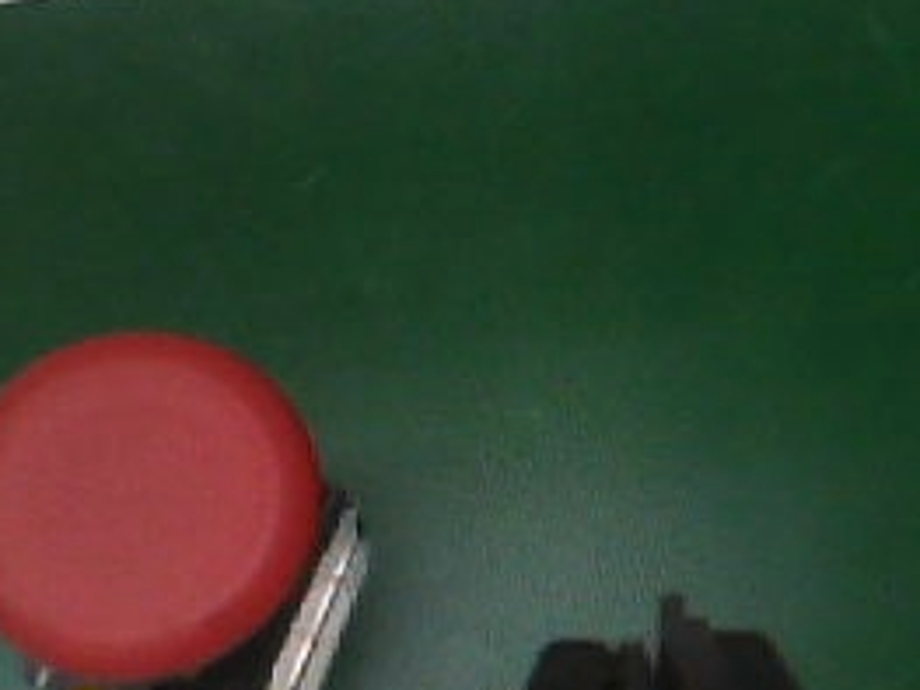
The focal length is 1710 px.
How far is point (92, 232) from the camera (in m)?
0.266
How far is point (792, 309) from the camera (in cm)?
27.4
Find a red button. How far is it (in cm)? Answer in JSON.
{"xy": [134, 502], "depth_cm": 20.4}
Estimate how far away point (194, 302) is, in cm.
26.4
